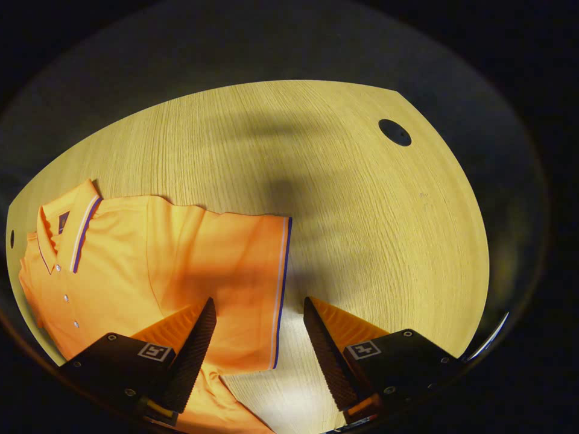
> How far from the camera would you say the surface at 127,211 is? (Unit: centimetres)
14.3 cm.
